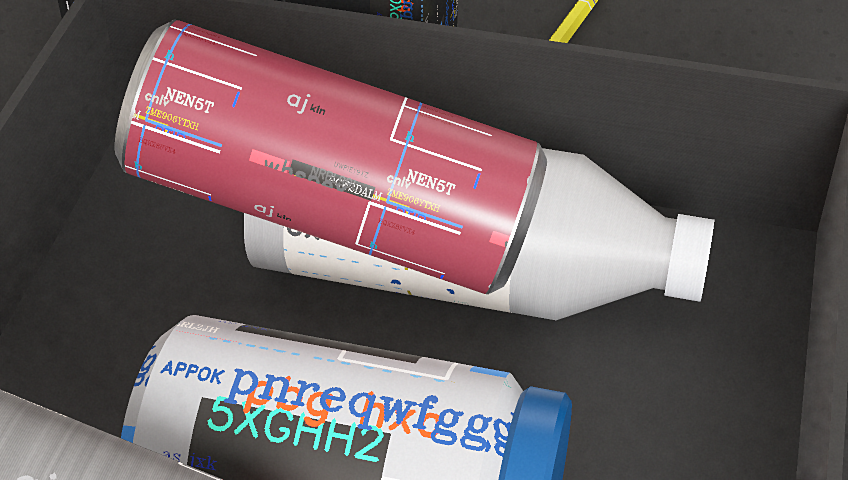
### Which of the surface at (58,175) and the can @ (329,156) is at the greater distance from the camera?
The surface at (58,175).

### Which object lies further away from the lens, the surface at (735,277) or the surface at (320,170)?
The surface at (735,277).

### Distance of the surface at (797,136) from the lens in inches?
Roughly 22.5 inches.

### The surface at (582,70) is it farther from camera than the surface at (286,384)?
Yes.

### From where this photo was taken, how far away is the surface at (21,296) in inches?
Roughly 22.8 inches.

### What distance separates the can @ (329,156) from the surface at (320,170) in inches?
Roughly 0.2 inches.

